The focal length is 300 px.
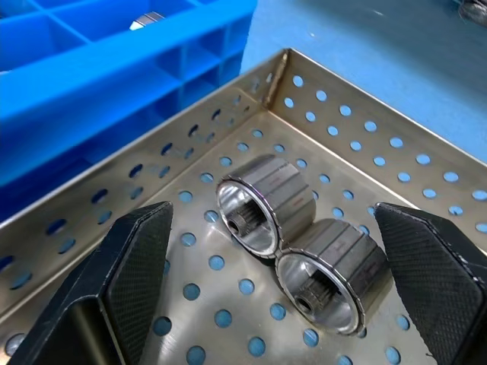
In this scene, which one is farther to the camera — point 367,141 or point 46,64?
point 367,141

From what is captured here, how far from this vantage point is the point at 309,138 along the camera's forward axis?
172 mm

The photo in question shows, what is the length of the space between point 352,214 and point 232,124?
2.93 inches

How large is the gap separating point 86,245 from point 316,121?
12.7 cm

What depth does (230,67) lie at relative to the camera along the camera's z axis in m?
0.143

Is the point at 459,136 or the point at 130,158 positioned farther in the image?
the point at 459,136

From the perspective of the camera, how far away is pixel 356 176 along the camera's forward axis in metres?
0.163

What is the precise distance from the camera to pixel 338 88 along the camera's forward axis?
15.1cm

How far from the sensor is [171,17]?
0.104m

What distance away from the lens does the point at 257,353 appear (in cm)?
10.1

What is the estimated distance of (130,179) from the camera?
105 mm

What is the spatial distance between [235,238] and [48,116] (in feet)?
0.255

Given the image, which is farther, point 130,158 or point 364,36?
point 364,36

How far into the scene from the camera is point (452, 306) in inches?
2.51

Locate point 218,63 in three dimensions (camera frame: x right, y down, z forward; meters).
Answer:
(-0.010, -0.053, 0.130)

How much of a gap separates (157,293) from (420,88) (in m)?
0.251

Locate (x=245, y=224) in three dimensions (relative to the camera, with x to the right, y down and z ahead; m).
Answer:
(0.002, 0.016, 0.119)
